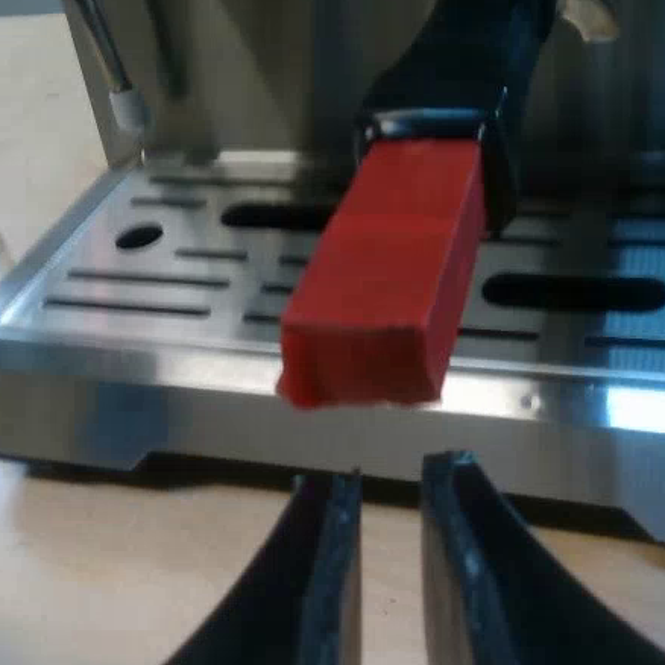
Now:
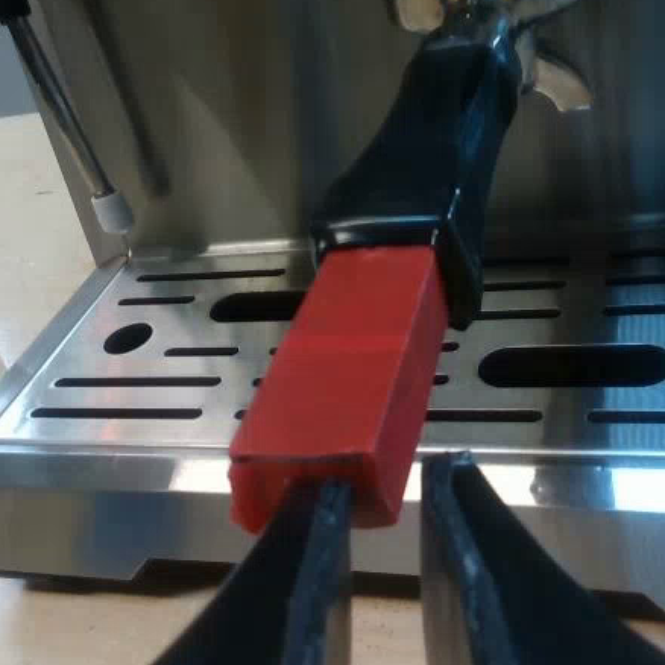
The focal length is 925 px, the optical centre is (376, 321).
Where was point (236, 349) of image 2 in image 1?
[246, 254]
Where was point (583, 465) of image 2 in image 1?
[576, 384]
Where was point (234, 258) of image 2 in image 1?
[246, 167]
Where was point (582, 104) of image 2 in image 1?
[607, 35]
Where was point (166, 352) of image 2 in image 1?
[176, 253]
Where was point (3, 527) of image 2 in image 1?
[10, 411]
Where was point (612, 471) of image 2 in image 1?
[604, 391]
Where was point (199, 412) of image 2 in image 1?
[208, 311]
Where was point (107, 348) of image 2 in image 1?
[118, 244]
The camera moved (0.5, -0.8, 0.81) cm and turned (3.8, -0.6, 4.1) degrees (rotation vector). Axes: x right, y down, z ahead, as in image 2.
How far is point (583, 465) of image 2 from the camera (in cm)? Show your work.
Same point in image 1: (576, 384)
Lens distortion: small
Corrected for the turn = (576, 384) rotated by (-3.8, 0.6, -4.1) degrees = (594, 431)
Parallax in y = 431 − 465 = -34 px
Pixels from centre = 431 − 321 = 110 px
Depth = (focal length × move down − pixels from centre × move ahead) ÷ parallax = (925 × (-0.8) − 110 × 0.81) ÷ (-34) = (-740 − 89.1) ÷ (-34) = -829.1 ÷ (-34) = 24.4 cm
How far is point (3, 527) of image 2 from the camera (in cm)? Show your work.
Same point in image 1: (10, 411)
Lens distortion: small
Corrected for the turn = (10, 411) rotated by (-3.8, 0.6, -4.1) degrees = (27, 499)
Parallax in y = 499 − 527 = -28 px
Pixels from centre = 499 − 321 = 178 px
Depth = (focal length × move down − pixels from centre × move ahead) ÷ parallax = (925 × (-0.8) − 178 × 0.81) ÷ (-28) = (-740 − 144.18) ÷ (-28) = -884.18 ÷ (-28) = 31.6 cm
